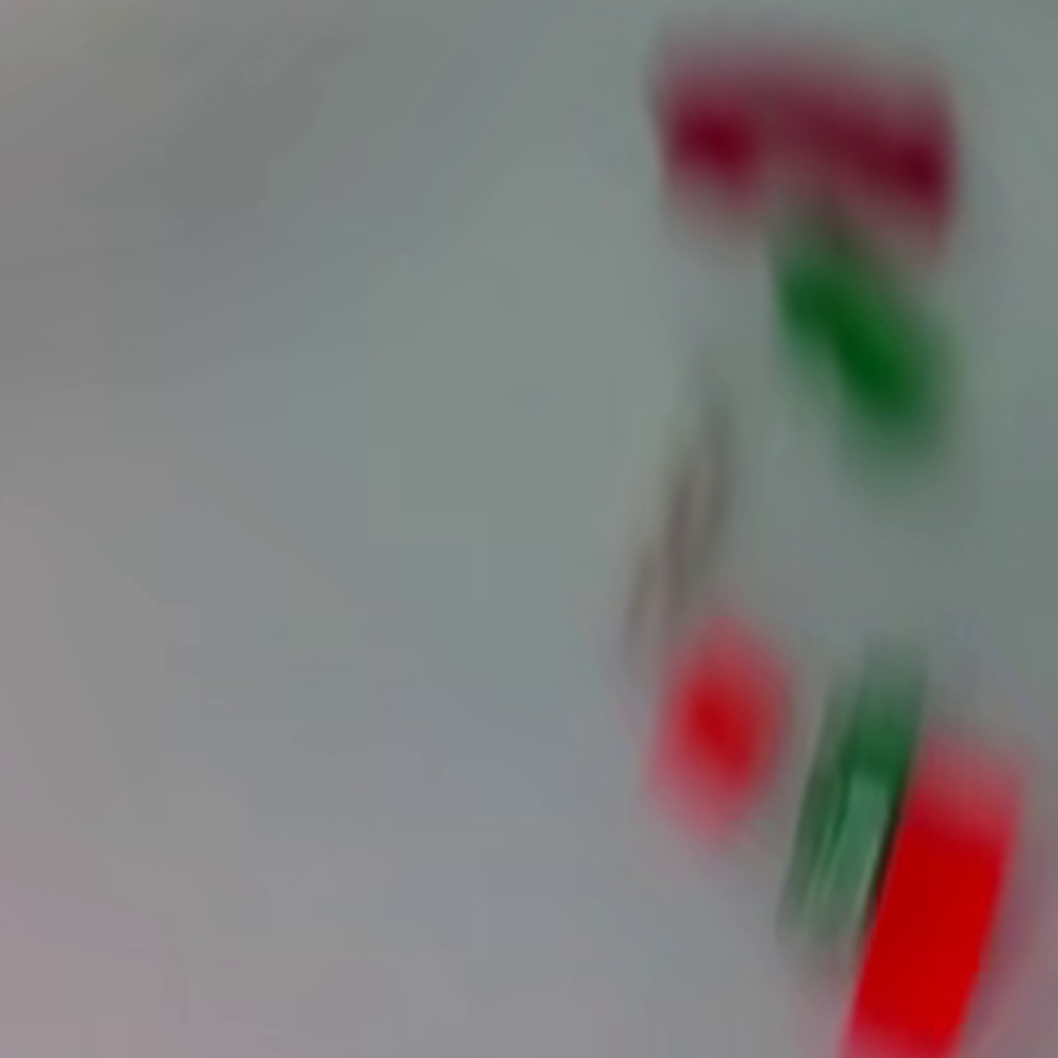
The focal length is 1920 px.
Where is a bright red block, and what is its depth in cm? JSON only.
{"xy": [961, 808], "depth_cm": 29.0}
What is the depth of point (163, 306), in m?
0.31
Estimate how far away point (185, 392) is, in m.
0.31
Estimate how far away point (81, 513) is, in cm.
30.5
